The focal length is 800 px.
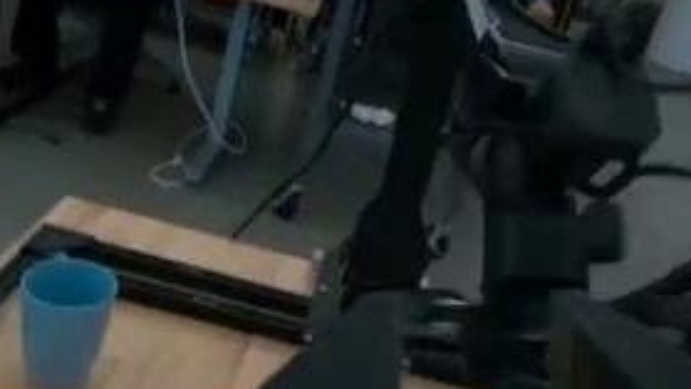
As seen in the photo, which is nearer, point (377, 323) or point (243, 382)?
point (377, 323)

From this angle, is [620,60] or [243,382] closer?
[620,60]

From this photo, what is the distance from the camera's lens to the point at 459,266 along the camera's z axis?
3066mm

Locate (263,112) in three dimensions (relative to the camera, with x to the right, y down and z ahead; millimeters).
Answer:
(-386, -395, 3938)

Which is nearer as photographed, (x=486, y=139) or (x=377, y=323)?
(x=377, y=323)

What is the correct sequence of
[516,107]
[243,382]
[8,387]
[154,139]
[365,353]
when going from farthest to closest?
1. [154,139]
2. [243,382]
3. [8,387]
4. [516,107]
5. [365,353]

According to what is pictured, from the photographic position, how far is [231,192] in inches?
122.53

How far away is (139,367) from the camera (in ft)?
2.636

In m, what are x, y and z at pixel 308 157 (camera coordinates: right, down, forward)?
(-0.145, -0.153, 3.332)

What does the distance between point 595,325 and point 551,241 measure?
0.368 meters

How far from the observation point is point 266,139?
11.988 feet

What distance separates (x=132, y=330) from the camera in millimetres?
854

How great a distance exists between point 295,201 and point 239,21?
2.354ft

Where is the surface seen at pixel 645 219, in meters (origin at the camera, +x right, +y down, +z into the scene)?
(1.527, 0.126, 3.960)

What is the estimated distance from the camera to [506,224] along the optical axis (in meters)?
0.460

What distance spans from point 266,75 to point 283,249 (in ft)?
5.507

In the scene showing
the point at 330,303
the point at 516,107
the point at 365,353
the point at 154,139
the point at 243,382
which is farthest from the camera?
the point at 154,139

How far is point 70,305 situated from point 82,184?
2.312 m

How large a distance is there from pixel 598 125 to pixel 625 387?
0.377 metres

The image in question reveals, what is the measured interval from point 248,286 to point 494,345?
55.3 centimetres

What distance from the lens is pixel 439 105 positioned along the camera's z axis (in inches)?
30.35

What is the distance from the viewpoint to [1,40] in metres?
3.404

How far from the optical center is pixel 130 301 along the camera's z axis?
89.6 cm
